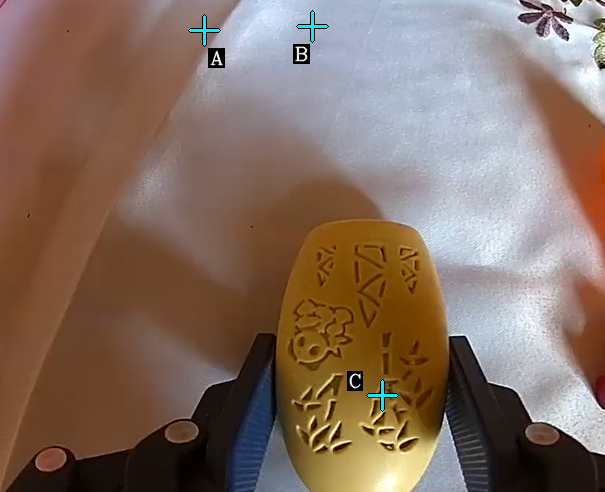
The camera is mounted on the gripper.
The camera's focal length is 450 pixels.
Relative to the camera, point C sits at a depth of 0.096 meters.
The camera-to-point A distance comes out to 0.170 meters.
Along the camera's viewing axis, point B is 0.170 meters out.
